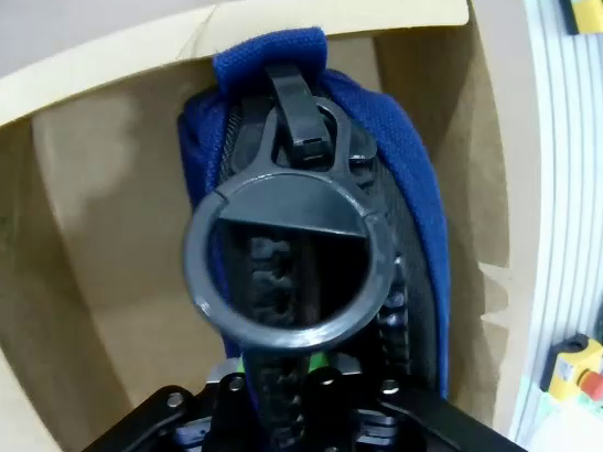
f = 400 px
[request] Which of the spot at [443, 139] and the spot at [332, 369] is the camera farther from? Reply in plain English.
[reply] My answer is the spot at [443, 139].
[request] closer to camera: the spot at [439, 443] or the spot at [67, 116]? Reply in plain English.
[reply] It's the spot at [439, 443].
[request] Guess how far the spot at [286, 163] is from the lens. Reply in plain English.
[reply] Looks like 0.085 m.
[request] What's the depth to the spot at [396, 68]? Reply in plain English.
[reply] Maybe 0.183 m.
